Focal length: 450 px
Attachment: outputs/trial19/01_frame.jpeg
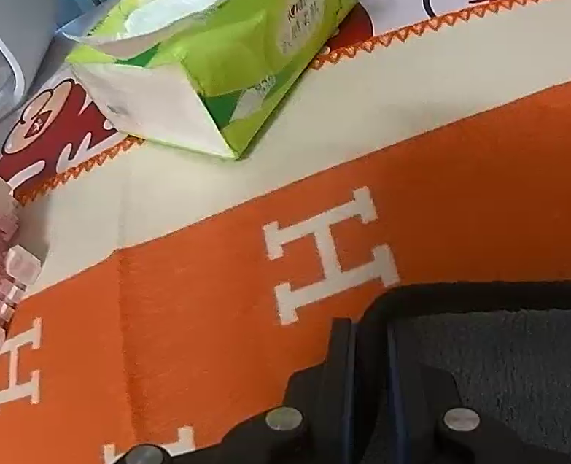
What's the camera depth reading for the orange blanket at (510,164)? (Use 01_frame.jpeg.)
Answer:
~160mm.
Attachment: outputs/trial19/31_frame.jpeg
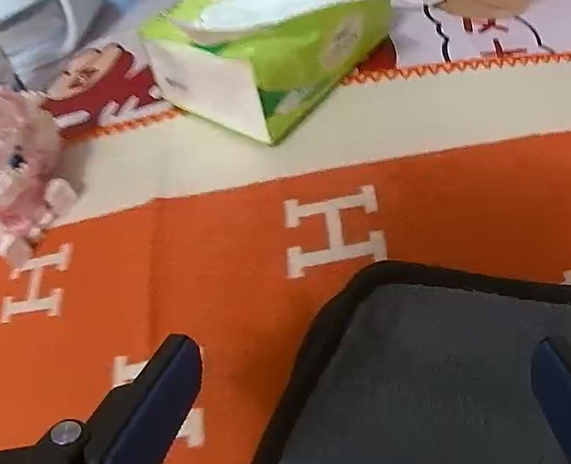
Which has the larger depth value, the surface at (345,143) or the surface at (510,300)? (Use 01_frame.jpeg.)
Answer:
The surface at (345,143).
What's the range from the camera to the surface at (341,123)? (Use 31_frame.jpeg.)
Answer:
~251mm.
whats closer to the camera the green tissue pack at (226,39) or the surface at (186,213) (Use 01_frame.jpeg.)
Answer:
The green tissue pack at (226,39).
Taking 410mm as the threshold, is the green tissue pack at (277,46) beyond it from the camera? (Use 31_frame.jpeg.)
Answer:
No.
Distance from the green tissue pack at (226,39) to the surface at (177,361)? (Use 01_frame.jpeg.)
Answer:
~126mm.
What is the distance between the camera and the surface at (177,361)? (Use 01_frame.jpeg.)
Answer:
~166mm.
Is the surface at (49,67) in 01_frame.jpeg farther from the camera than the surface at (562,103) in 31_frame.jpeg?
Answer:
Yes.
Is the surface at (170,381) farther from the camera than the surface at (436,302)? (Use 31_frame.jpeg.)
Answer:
No.
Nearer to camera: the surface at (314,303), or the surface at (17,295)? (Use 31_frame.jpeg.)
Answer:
The surface at (314,303).
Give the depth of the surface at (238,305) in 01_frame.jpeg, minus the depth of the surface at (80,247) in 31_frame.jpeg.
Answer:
-67mm.
